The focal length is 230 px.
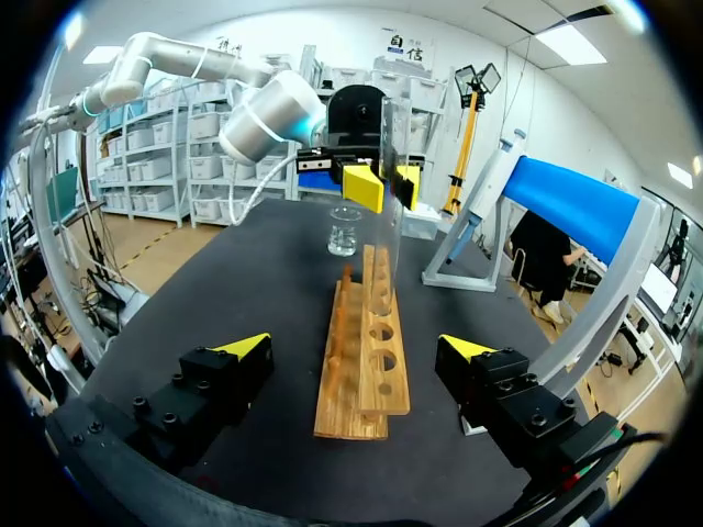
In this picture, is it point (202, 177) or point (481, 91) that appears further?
point (202, 177)

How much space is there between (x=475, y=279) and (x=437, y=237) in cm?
22.3

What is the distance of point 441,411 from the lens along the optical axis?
7.84 inches

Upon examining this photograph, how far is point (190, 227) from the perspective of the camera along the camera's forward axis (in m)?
2.054

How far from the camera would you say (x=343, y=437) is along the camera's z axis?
16.2 centimetres

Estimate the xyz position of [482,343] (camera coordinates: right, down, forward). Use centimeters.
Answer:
(19.0, 13.0, 29.3)

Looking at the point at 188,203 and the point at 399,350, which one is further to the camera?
the point at 188,203

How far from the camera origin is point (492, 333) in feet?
1.025

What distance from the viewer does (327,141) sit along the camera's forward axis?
0.750 ft

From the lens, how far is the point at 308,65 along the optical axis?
1.357m

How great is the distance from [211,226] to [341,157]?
249.0cm

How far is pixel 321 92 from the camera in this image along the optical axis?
1471 mm

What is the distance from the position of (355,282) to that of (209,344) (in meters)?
0.254

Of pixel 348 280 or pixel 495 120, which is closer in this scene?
pixel 348 280

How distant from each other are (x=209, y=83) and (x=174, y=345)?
2.373 meters

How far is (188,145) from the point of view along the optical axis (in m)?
1.630

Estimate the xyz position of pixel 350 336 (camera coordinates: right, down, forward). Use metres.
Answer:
(-0.006, 0.097, 0.270)
